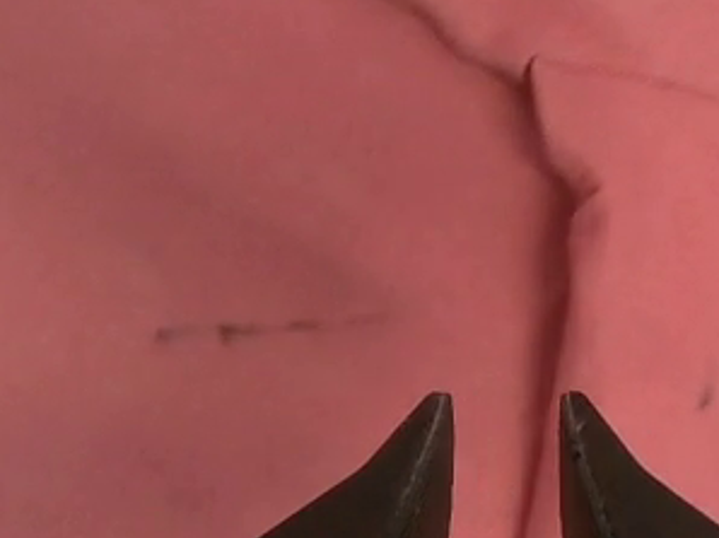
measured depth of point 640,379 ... 9.3 in
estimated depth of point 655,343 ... 9.3 in
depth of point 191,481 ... 8.9 in
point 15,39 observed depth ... 8.2 in
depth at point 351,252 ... 8.8 in
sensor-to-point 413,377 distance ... 9.0 in
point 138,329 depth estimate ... 8.7 in
